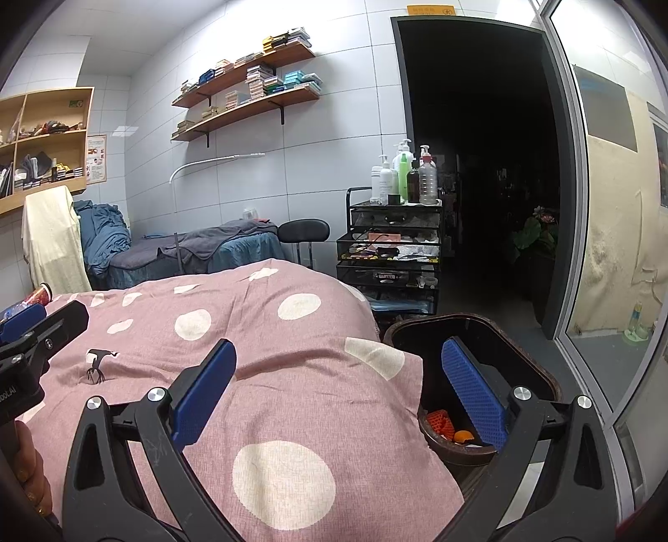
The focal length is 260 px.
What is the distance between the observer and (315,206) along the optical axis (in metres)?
1.475

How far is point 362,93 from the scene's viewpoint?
3.843 feet

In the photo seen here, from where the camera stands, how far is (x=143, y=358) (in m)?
0.275

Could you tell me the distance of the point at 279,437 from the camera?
0.510ft

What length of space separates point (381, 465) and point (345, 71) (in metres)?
1.625

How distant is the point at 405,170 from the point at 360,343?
857 mm

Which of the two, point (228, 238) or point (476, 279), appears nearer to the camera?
point (228, 238)

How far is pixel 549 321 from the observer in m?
1.232

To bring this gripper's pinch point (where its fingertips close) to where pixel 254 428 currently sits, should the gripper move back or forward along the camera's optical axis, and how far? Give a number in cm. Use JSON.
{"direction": "forward", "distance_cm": 3.0}

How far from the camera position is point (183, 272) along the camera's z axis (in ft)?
3.241

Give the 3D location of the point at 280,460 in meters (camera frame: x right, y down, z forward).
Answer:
(-0.039, 0.129, 0.135)

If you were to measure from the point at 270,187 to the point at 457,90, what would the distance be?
138.4cm

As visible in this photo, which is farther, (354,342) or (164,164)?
(164,164)

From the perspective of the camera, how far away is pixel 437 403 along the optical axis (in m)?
0.489

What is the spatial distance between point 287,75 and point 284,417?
152.4 cm

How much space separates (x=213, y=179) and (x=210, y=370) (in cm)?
194.0

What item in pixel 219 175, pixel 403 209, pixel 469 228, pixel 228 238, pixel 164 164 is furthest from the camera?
pixel 469 228

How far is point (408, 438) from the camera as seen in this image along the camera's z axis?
0.176 m

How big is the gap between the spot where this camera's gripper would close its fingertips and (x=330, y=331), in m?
0.185

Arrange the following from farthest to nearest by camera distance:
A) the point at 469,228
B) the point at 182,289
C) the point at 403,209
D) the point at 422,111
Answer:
the point at 469,228, the point at 422,111, the point at 403,209, the point at 182,289

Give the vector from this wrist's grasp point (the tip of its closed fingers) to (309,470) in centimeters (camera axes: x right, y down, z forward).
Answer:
(-2.1, 9.6, 0.0)

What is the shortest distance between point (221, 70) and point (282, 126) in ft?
2.113

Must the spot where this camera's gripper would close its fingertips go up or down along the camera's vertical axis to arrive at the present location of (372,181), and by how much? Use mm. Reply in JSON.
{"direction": "up", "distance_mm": 418}

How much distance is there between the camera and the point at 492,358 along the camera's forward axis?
379 mm

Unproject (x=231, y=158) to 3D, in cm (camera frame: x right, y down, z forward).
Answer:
(-71.8, -74.1, 149.0)

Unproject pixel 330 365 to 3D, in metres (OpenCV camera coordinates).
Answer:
(-0.008, 0.093, 0.237)
